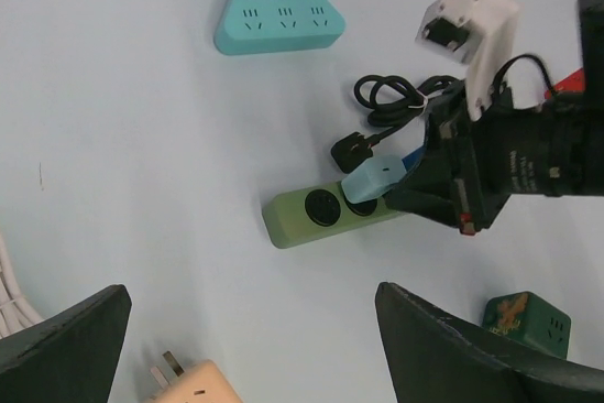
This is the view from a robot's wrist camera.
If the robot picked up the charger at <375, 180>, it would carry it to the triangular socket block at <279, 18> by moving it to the left in the frame.
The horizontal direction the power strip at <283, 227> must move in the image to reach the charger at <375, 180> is right.
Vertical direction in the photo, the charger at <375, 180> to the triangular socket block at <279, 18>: up.
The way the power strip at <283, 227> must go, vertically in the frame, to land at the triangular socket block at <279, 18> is up.
